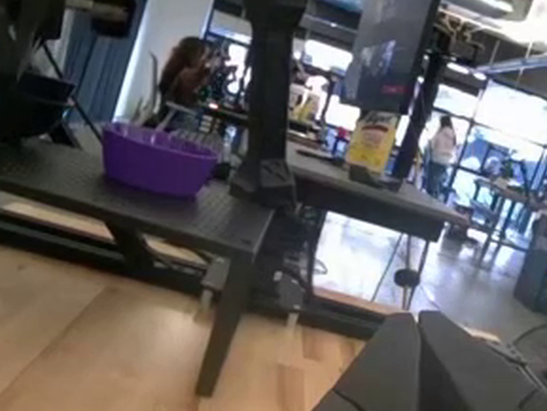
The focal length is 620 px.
Is point 188,266 out past 1000 mm from the camera? Answer: no
Depth of point 409,268 from the viewer? Report lengths in mm. Answer in a sentence. Answer: The camera is 1449 mm from point 409,268.
Not the pixel distance, the real one: how far is point 409,268 from point 176,357? Report lengths in mm. Tell me briefly. Answer: Roughly 948 mm.
For the log: distance between point 377,141 and point 38,341? Report lengths in mm. Tell me briefly. Answer: 1071 mm
What's the straight distance from point 16,393 over to point 396,55? Report lengths in mm. Answer in a sentence. Answer: I get 881 mm.
Which of point 176,357 and point 396,55 is the camera farther from? Answer in a sentence. Answer: Point 396,55 is more distant.
What's the camera depth reading for point 377,141? Report lengths in mm. Tell me briefly. Answer: Maybe 1488 mm.
Please tell me the depth of point 38,341 as seen from the camera. Report lengths in mm. Answer in a sentence. Answer: Point 38,341 sits about 557 mm away.
